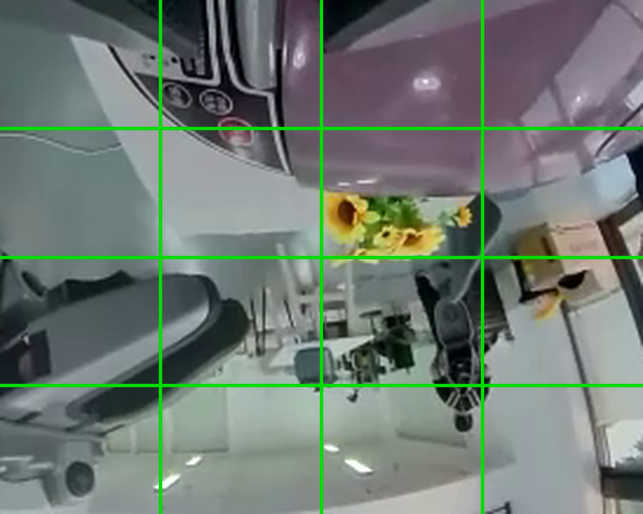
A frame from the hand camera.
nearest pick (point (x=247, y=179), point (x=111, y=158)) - point (x=247, y=179)
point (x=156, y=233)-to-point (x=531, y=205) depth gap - 0.50m
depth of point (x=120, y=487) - 4.30m
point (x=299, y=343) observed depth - 2.21m
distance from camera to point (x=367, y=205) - 0.46m
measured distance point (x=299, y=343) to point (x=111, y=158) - 1.53m
